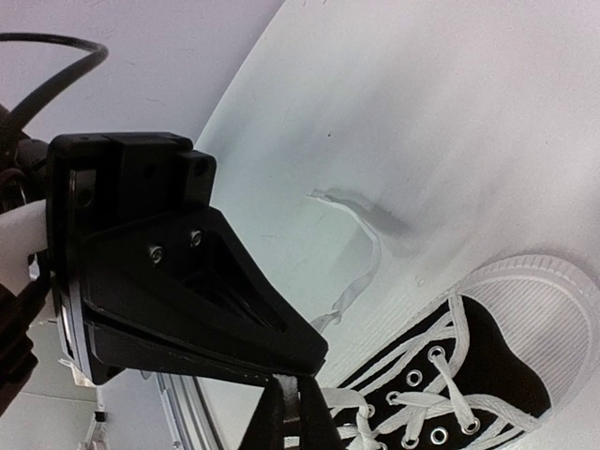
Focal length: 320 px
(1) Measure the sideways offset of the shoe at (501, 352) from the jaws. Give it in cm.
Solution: right by 9.1
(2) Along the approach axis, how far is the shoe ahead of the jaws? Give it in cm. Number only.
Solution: 1.8
